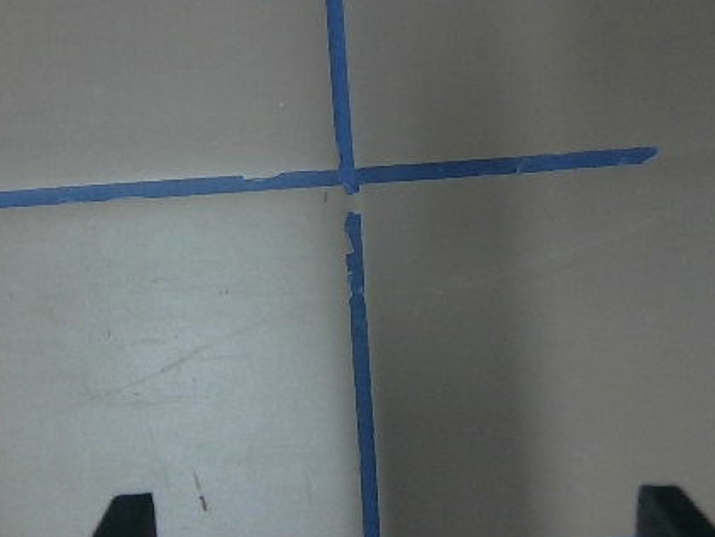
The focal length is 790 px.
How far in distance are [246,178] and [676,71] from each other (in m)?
0.266

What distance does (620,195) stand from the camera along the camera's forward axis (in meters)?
0.478

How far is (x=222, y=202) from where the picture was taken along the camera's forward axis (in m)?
0.471

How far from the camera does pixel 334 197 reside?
18.62 inches

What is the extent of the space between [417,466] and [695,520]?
36.9 centimetres

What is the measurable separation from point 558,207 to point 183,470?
28.0cm

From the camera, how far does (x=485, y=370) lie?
48.8cm

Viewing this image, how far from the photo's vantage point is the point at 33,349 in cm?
47.8

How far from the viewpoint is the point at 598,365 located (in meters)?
0.490

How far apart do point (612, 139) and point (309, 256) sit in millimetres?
196

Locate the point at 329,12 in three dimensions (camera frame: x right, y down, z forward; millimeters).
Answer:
(-17, -152, 460)

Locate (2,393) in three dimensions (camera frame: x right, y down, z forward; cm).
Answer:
(-21.8, 7.7, 48.1)

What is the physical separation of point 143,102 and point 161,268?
0.101 m

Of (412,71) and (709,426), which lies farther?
(709,426)

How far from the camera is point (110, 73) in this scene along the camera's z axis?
46.0 centimetres

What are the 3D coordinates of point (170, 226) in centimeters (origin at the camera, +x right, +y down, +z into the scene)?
(-11.3, -2.6, 47.2)

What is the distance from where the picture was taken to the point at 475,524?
1.638 ft

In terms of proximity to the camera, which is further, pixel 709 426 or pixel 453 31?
pixel 709 426

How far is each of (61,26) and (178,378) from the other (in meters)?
0.224

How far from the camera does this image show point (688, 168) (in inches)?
18.80
